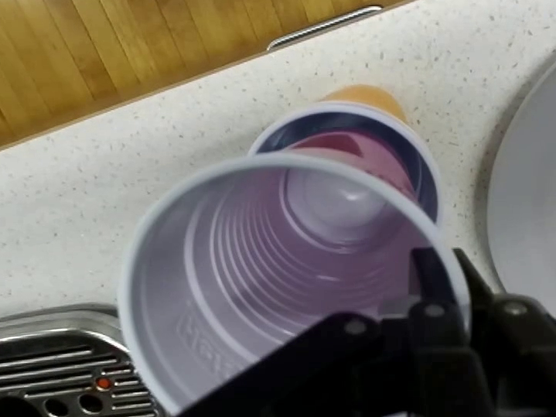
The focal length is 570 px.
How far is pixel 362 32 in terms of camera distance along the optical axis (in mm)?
343

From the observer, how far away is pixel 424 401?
8.8 centimetres

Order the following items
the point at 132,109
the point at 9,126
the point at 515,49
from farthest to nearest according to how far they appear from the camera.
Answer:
1. the point at 9,126
2. the point at 132,109
3. the point at 515,49

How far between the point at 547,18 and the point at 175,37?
1009mm

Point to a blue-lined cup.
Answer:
[294,134]

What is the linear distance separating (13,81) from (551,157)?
1.29 metres

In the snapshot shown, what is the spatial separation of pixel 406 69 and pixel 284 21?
869 mm

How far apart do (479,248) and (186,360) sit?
0.869ft

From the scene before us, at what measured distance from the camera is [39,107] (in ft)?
4.46

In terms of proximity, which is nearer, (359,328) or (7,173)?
(359,328)

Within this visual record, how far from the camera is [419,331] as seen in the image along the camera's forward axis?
0.12 meters

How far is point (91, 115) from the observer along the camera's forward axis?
0.41 m

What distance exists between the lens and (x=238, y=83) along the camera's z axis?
1.220 feet

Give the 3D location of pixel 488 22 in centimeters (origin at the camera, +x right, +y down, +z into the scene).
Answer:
(12.2, -10.8, 32.4)

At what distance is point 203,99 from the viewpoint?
0.38 m

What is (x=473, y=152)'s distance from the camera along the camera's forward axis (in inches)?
13.90

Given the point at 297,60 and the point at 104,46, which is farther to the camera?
the point at 104,46

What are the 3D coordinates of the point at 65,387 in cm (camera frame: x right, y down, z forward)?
(-16.2, 13.9, 45.1)
